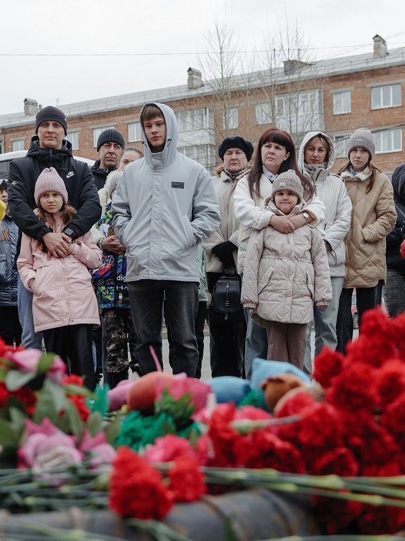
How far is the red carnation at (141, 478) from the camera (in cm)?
119.0
